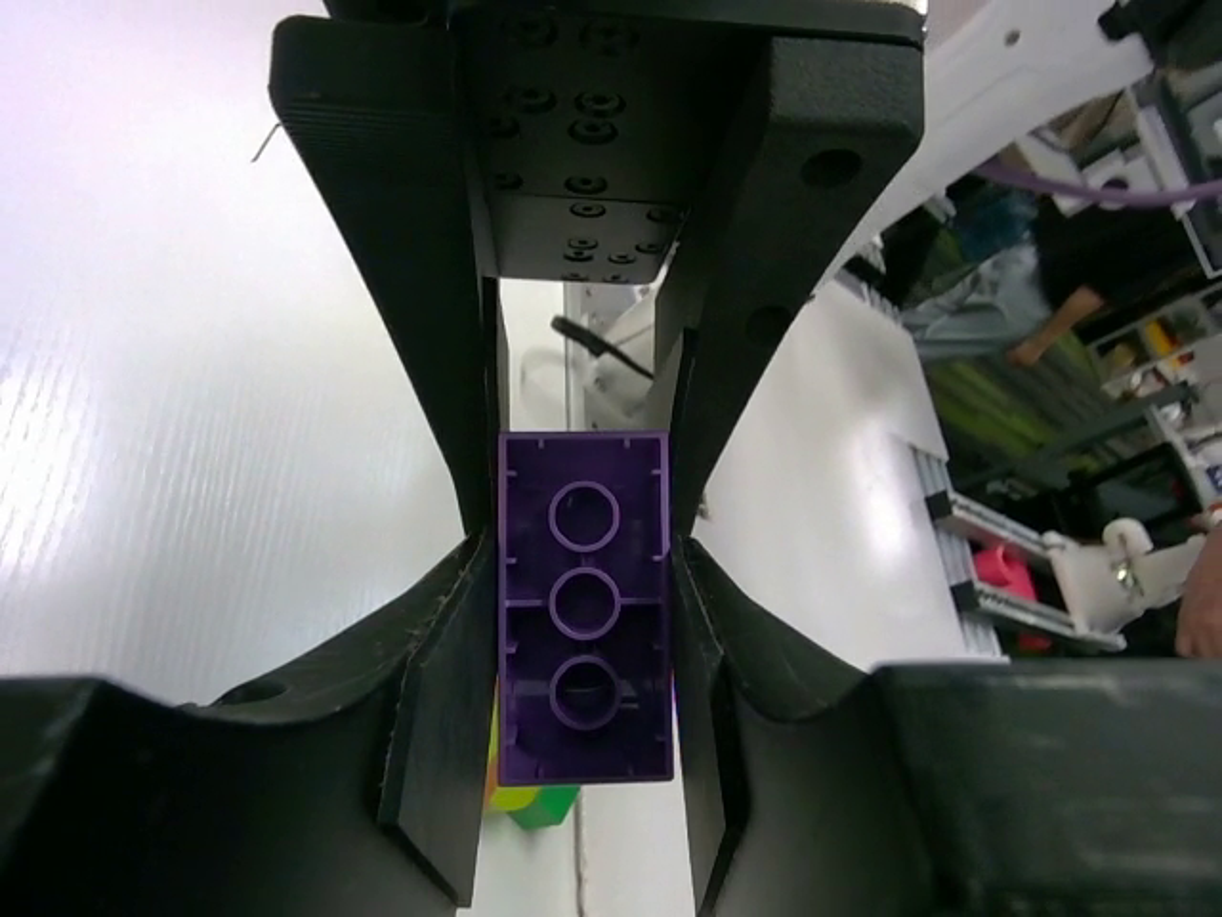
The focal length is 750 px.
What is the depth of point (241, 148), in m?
0.426
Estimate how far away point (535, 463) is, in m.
0.140
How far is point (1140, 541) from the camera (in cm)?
95.9
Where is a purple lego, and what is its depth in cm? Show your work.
Position in the image: (583, 495)
Edge pixels: (585, 434), (585, 782)
Span in pixels = 782 − 434 = 348 px
True span ≈ 6.3 cm
Depth = focal length × true span / span in pixels = 750 × 6.3 / 348 = 13.6 cm
